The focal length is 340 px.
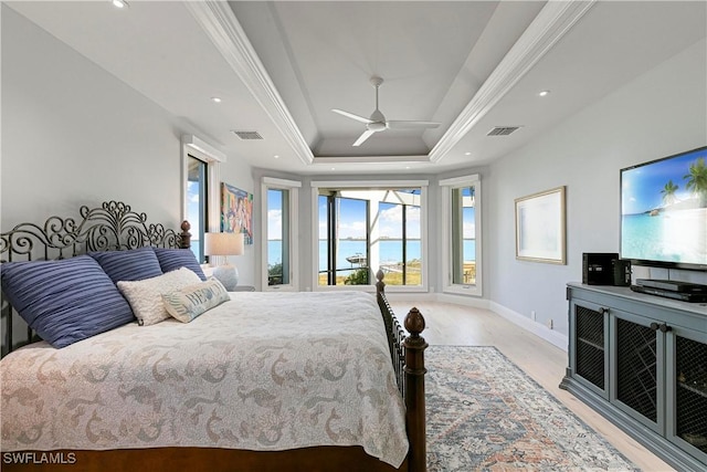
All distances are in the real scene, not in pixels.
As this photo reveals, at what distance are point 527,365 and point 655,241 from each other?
1585mm

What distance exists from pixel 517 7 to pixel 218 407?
295 cm

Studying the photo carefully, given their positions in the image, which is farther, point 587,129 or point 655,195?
point 587,129

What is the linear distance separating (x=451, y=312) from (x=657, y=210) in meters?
3.58

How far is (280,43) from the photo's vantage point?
9.41 ft

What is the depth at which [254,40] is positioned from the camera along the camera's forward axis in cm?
279

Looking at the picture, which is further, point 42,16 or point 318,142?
point 318,142

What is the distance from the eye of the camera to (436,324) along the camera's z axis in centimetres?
485

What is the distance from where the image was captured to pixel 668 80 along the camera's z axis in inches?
97.9

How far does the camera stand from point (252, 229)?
5.76m

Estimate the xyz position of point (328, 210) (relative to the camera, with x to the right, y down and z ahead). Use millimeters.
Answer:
(-501, -512, 6949)

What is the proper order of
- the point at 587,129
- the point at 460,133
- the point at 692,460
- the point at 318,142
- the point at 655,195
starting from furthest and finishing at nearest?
1. the point at 318,142
2. the point at 460,133
3. the point at 587,129
4. the point at 655,195
5. the point at 692,460

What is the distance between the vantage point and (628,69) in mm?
2607

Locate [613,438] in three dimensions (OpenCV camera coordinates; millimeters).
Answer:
(1619, 1258, 2146)

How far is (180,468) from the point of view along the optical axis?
56.1 inches

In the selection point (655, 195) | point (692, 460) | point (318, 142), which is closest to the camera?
point (692, 460)

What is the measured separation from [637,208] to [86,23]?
3814 millimetres

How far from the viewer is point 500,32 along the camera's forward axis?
2652 millimetres

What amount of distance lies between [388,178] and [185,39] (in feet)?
15.8

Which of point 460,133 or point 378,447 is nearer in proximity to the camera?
point 378,447

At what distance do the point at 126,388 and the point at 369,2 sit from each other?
8.69ft

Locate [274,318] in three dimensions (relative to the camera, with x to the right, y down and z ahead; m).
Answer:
(-0.46, 0.48, 2.01)

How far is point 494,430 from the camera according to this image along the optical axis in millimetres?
2211
